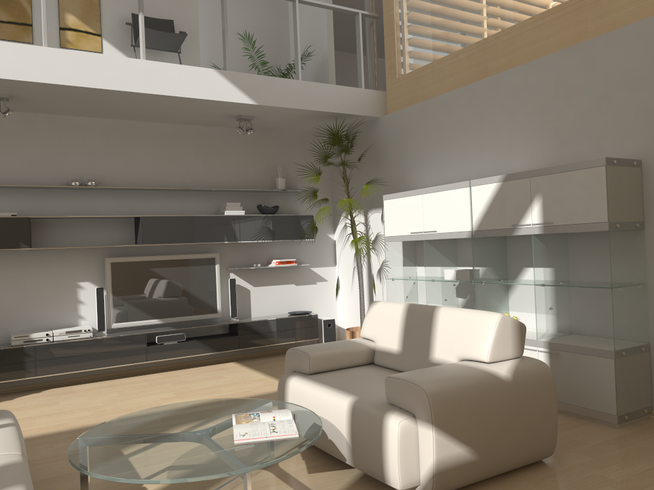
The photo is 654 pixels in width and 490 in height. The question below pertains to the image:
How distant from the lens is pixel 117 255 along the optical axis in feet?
19.5

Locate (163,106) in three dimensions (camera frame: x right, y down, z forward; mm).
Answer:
(-1608, -1357, 5560)

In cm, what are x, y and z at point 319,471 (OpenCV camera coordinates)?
(-4, 126, 316)

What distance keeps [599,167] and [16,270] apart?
5.16 metres

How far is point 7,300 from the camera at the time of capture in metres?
5.43

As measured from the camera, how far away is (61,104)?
5318mm

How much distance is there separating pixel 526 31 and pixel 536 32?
0.34 ft

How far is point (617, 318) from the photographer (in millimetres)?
3676

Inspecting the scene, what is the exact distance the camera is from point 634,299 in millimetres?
3776

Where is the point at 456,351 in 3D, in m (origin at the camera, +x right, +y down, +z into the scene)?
(0.74, 0.61, 3.24)

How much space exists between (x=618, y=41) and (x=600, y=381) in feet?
7.74

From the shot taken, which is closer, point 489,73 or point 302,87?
point 489,73

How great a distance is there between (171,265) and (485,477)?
4.24 metres

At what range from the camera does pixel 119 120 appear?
236 inches

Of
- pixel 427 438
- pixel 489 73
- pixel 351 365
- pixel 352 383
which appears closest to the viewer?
pixel 427 438

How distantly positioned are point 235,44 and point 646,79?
18.3 feet

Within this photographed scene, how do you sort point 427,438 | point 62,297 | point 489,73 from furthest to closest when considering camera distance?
point 62,297
point 489,73
point 427,438

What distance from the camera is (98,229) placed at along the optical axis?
5871mm

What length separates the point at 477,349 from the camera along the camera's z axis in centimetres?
311

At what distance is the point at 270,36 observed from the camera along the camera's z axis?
8165 millimetres

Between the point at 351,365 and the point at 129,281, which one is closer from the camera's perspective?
the point at 351,365

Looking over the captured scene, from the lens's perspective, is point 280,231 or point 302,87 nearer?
point 302,87

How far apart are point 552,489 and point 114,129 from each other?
5.22 meters
